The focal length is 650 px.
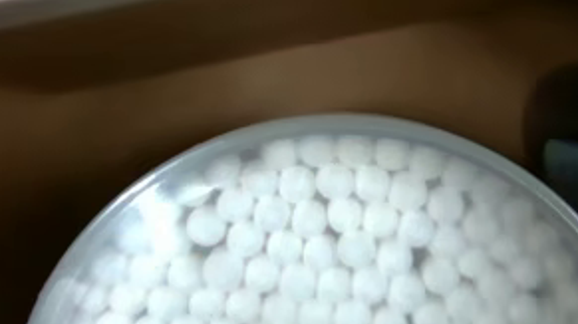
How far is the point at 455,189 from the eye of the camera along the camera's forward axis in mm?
76

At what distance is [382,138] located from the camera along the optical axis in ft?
0.25

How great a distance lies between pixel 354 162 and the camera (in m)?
0.08

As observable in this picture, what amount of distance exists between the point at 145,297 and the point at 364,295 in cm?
2.6

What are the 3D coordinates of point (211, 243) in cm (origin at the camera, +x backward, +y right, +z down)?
(-7.8, -0.9, 1.0)

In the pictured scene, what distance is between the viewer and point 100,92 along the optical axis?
0.18m

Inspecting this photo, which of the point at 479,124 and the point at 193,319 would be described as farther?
the point at 479,124

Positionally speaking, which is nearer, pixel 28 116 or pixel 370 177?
pixel 370 177

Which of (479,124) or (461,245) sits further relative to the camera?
(479,124)

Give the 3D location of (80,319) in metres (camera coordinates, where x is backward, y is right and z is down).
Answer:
(-0.079, -0.024, 0.019)

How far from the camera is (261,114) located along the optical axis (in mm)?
183

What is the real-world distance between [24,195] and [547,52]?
154 millimetres

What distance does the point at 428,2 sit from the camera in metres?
0.17

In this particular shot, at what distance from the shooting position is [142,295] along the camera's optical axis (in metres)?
0.08

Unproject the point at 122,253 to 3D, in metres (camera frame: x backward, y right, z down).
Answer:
(-0.079, -0.020, 0.011)

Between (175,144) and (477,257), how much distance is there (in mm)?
120

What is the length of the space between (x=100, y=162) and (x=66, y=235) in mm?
22

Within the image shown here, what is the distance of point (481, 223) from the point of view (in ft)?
0.25

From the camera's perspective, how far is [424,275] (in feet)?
0.25
